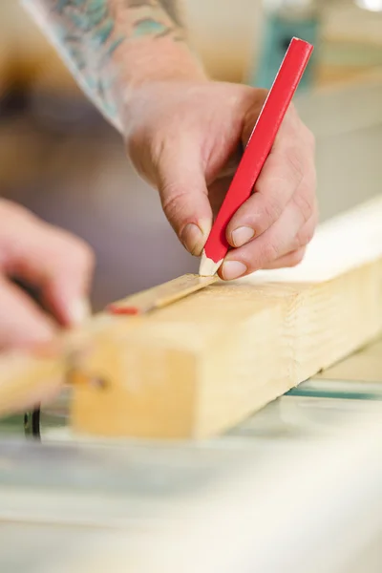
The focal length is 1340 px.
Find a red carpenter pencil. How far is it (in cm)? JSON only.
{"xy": [257, 151], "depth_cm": 79.8}
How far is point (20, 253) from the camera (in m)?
0.61
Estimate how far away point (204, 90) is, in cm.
92.6
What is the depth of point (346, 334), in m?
0.77
